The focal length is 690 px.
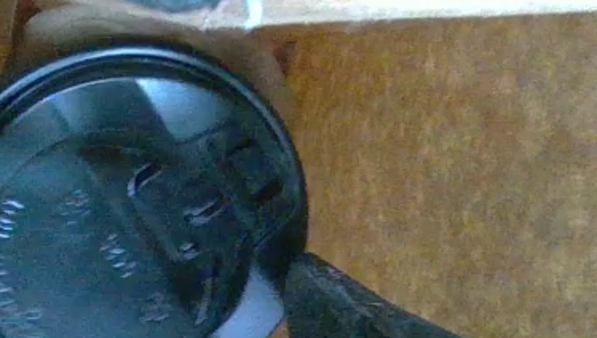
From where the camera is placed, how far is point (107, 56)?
13.5 centimetres

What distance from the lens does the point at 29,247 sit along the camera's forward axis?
13.6 centimetres

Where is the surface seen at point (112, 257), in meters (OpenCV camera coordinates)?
(-0.040, 0.019, 0.142)

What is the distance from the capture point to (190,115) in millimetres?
137

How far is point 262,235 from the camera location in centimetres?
14.7

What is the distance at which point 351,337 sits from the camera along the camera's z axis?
3.99 inches

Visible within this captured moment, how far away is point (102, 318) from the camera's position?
14.6cm

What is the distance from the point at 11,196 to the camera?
5.21 inches

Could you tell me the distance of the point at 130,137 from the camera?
13.5 cm

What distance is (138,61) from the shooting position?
13.6 cm

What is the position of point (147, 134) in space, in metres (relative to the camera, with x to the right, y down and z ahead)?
(-0.031, -0.007, 0.136)
